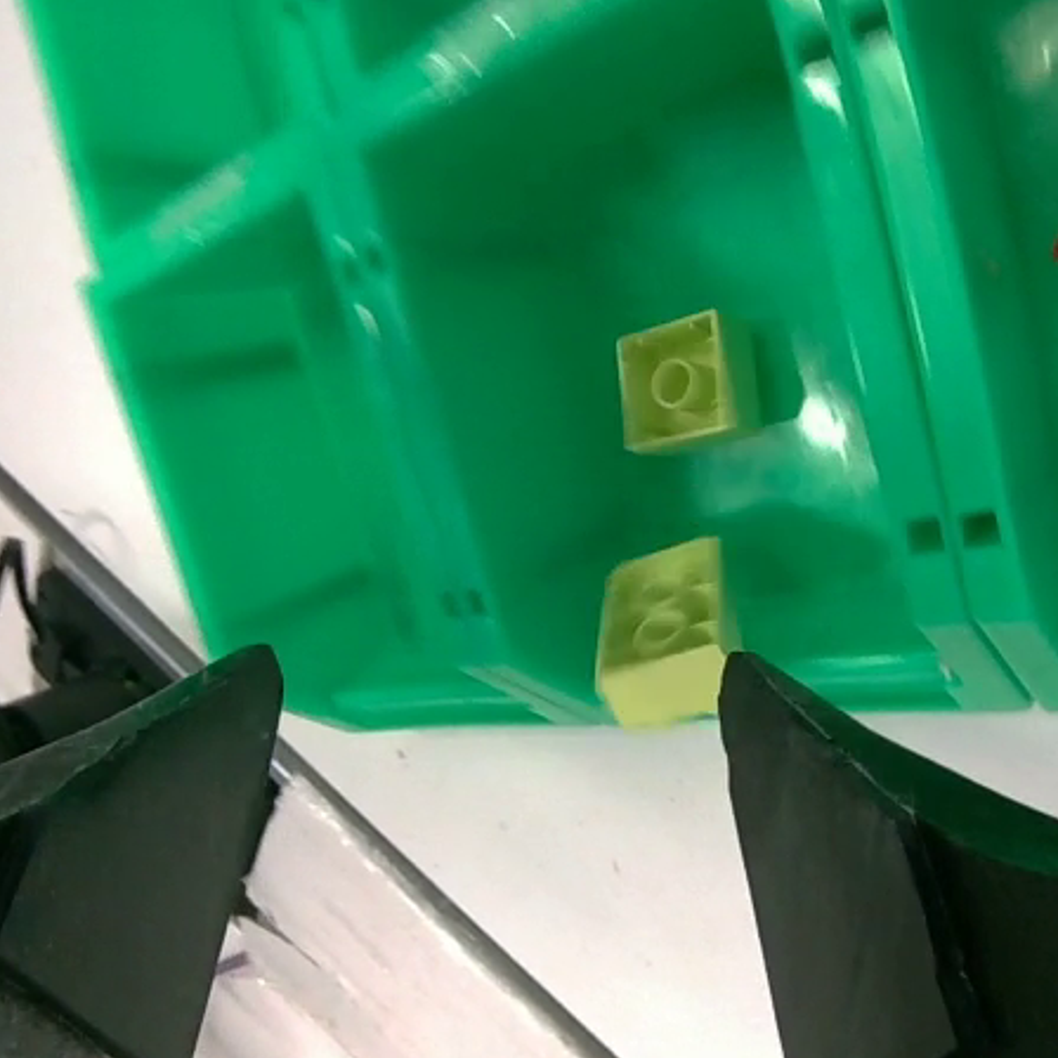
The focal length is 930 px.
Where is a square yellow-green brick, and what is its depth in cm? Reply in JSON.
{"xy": [664, 631], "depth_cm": 22.9}
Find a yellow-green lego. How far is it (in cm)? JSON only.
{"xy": [686, 369], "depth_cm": 24.7}
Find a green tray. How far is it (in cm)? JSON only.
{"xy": [386, 218], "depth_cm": 22.3}
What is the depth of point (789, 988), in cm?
10.8
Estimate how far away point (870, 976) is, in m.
0.082
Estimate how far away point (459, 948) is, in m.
0.393
